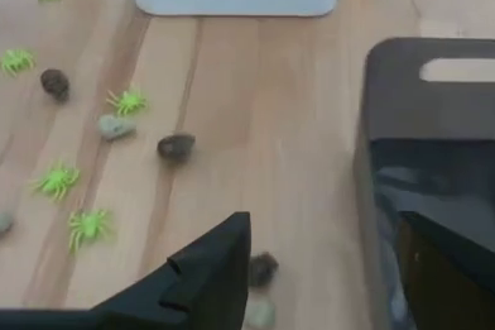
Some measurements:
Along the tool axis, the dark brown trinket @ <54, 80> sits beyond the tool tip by 20.1 centimeters.
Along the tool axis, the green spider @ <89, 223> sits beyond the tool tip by 12.3 centimeters.
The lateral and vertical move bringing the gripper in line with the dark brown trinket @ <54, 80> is 17.5 centimeters to the left and 0.4 centimeters up.
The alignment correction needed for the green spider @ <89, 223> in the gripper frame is 12.8 centimeters to the left and 7.0 centimeters down.
